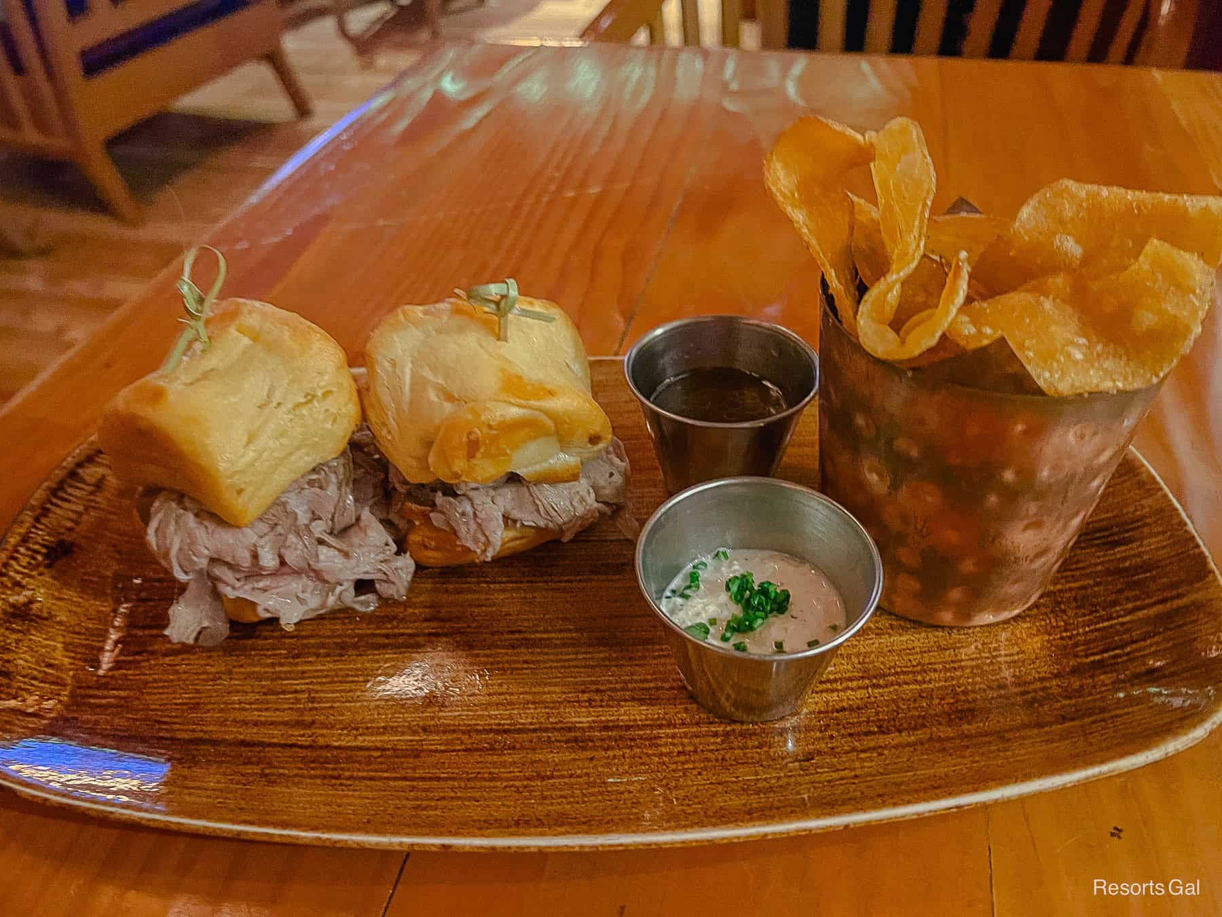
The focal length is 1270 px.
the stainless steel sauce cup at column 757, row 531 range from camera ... 36 centimetres
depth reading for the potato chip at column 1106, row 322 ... 29 centimetres
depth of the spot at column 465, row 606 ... 37 centimetres
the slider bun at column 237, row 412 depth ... 33 centimetres
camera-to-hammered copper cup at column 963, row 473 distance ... 31 centimetres
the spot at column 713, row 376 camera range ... 41 centimetres
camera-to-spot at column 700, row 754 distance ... 32 centimetres
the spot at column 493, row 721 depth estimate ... 33 centimetres
